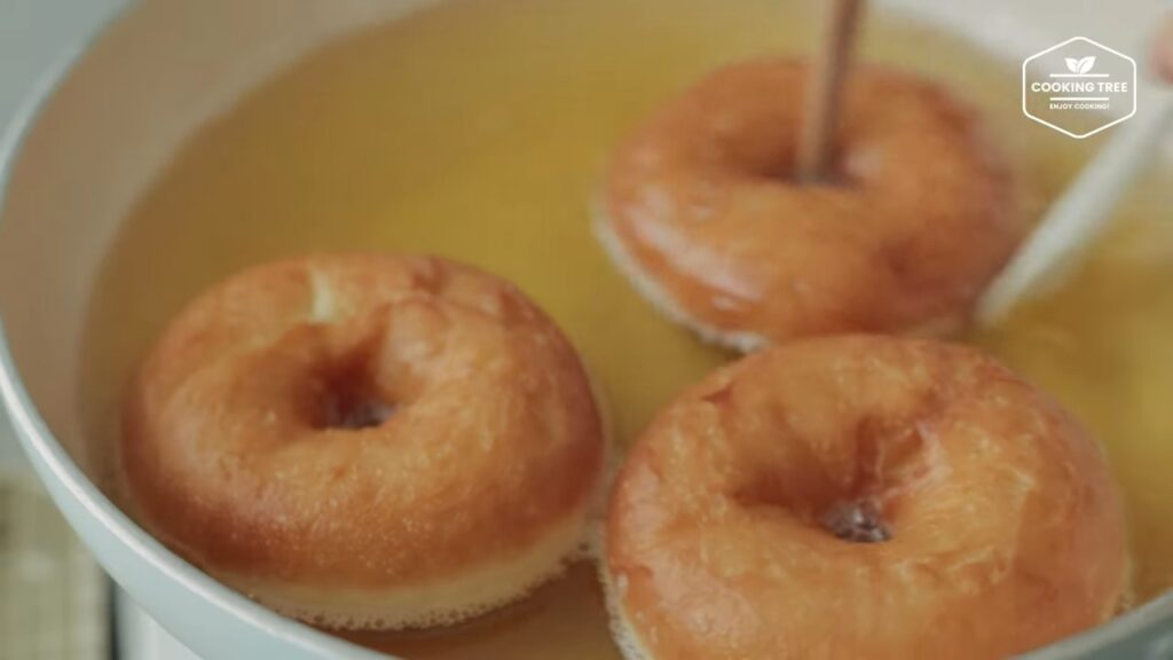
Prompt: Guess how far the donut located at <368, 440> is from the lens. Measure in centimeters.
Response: The camera is separated from the donut located at <368, 440> by 37.9 cm.

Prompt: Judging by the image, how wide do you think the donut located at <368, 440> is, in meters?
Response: From the image, the width of the donut located at <368, 440> is estimated at 0.089 m.

